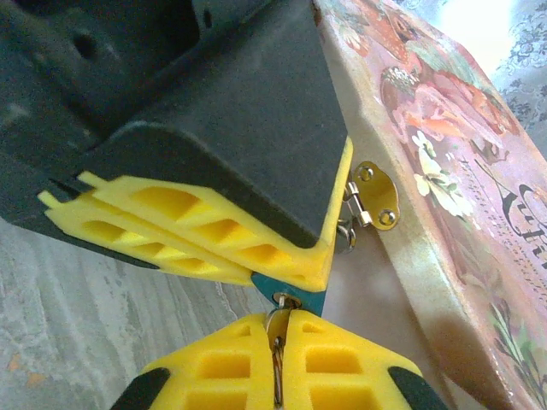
Prompt: Which side of the jaws is the box at (444, 154) on in the picture, left or right?
Response: Right.

Prompt: Of the brass hasp and the padlock, which is farther away from the fingertips on the gripper?
Response: The brass hasp.

Prompt: To get the box at (444, 154) to the padlock, which way does it have to go in the frame: down or up?
Response: Down.

Prompt: The box at (444, 154) is staying where it is; to get the padlock there, must it go farther from the camera or closer to it?
Response: Farther.

